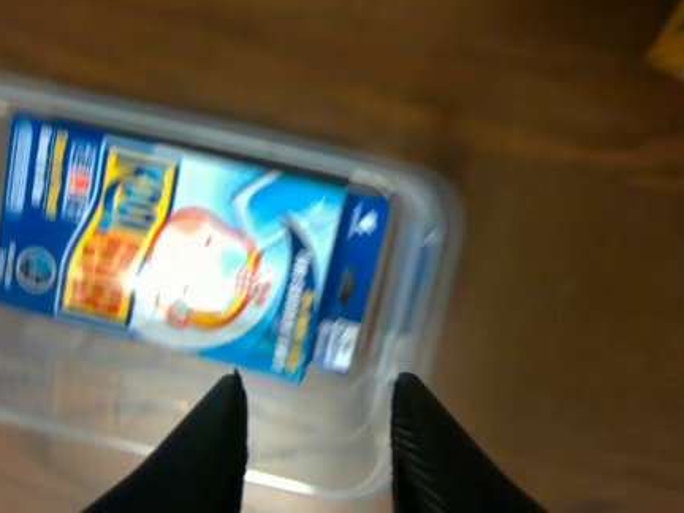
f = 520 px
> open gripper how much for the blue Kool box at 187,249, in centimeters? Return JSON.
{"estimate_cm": 10.2}
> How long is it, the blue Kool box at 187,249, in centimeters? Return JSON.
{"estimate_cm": 19.0}
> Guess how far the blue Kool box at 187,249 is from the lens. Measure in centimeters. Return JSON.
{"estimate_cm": 25.6}
